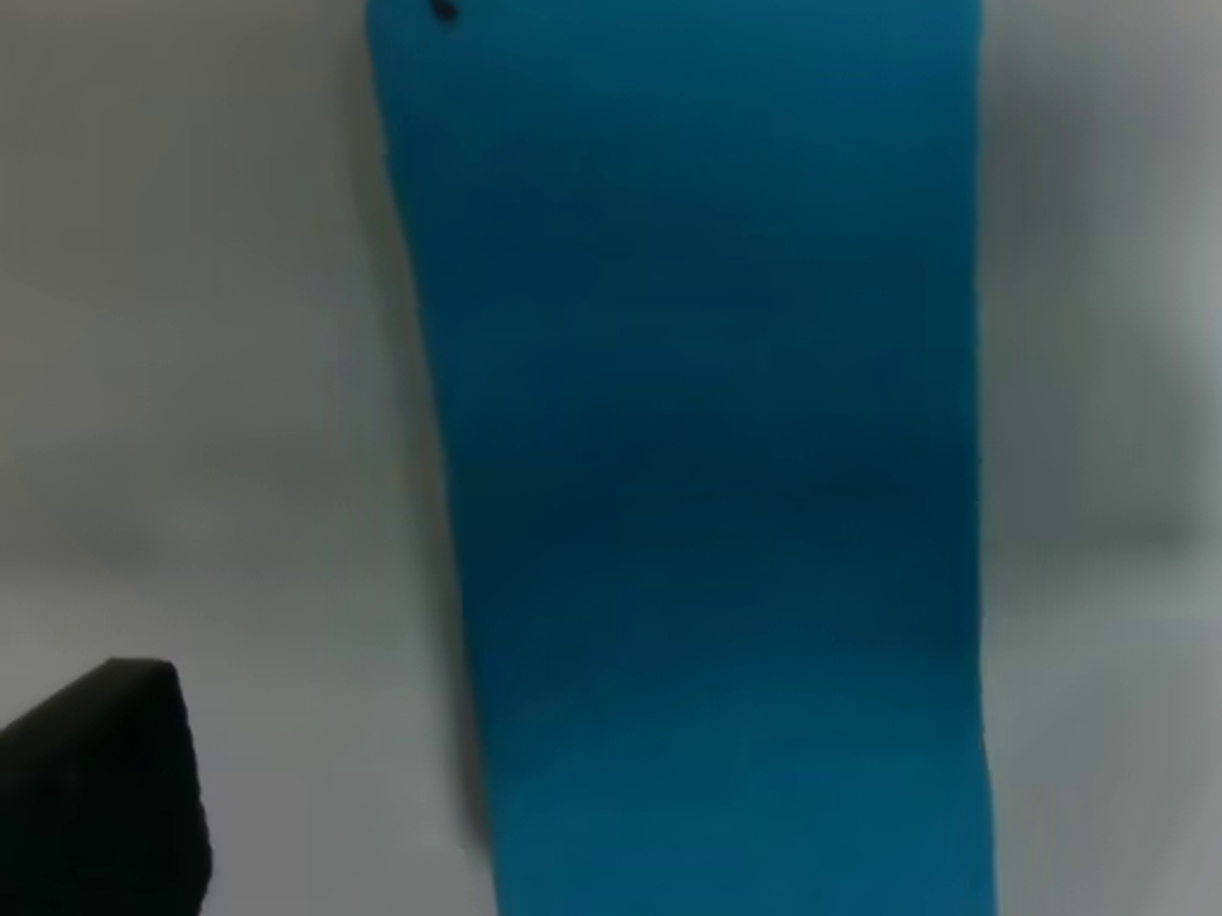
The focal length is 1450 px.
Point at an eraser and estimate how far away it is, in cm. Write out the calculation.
Pixel: (700, 447)
Edge pixels: (443, 444), (976, 433)
Apparent size = √((976 - 443)² + (444 - 433)²) = 533 px
Physical size ≈ 4.7 cm
Depth = focal length × physical size / apparent size = 1450 × 4.7 / 533 = 12.8 cm
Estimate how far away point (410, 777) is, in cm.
14.7
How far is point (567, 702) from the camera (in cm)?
13.6
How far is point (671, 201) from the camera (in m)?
0.122
